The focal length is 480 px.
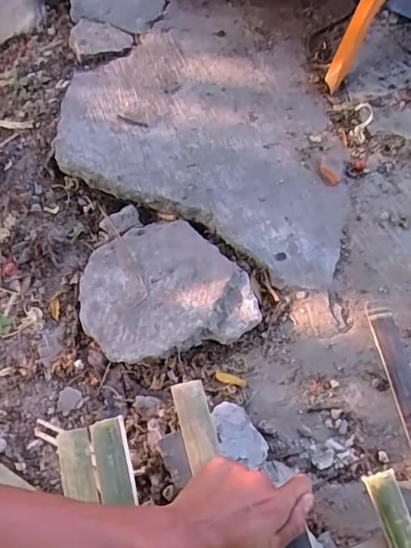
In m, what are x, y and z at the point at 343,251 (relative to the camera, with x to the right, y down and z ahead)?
(0.192, -0.032, 0.675)

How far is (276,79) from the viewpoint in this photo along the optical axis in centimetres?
82.8

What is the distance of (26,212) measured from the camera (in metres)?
0.690

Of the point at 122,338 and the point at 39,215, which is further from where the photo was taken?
the point at 39,215

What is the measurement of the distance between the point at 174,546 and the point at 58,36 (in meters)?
0.805

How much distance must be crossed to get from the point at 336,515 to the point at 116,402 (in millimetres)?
274

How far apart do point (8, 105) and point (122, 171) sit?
255 mm

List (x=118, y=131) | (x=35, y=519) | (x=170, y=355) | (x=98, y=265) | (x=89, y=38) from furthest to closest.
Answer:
(x=89, y=38)
(x=118, y=131)
(x=98, y=265)
(x=170, y=355)
(x=35, y=519)

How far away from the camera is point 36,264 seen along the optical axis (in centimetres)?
67.2

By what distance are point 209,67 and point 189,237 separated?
13.30 inches

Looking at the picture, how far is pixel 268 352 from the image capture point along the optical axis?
1.987 ft

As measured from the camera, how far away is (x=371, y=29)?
2.959 ft

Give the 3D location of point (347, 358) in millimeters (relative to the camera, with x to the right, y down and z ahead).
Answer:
(174, 103, 600)

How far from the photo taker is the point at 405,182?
0.734 m

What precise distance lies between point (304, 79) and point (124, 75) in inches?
12.16

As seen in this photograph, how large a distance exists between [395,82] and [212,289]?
51.7 cm

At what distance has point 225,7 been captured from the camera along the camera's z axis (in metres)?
0.912

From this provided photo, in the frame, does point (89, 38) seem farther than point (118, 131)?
Yes

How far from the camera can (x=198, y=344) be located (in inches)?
23.46

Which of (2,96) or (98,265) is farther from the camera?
(2,96)

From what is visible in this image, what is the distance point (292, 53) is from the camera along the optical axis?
34.17 inches

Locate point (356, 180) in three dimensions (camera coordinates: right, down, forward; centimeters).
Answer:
(22.9, -14.2, 74.0)

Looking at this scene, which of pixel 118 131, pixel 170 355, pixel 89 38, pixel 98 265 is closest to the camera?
pixel 170 355
